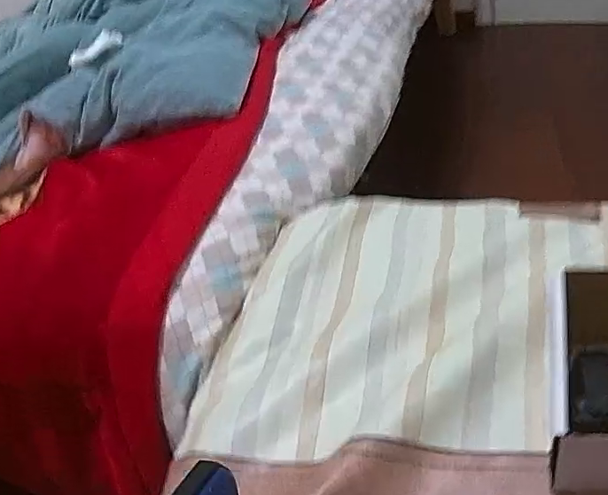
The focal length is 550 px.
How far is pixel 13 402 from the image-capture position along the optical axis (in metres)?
0.518

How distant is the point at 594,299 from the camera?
0.311 m

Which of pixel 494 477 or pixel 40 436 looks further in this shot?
pixel 40 436

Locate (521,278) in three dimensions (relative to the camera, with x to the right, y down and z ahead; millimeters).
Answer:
(165, 22, 391)

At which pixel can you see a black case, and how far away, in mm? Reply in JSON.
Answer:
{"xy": [593, 389], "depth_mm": 254}

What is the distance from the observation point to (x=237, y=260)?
0.489 m

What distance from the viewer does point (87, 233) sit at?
1.728 feet

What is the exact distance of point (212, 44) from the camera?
731 mm

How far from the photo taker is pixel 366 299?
0.427 metres

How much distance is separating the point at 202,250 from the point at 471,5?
214.2 centimetres

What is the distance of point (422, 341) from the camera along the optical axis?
37.4 centimetres

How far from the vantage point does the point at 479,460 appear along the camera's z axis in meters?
0.298

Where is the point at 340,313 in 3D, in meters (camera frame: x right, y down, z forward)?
(0.028, 0.051, 0.423)

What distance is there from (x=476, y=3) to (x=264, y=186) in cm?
202.5

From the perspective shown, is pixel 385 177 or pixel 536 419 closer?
pixel 536 419

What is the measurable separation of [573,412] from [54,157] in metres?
0.756

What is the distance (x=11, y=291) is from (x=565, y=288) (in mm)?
513

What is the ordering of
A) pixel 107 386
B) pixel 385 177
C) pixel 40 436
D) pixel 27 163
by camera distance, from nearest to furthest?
pixel 107 386 → pixel 40 436 → pixel 27 163 → pixel 385 177
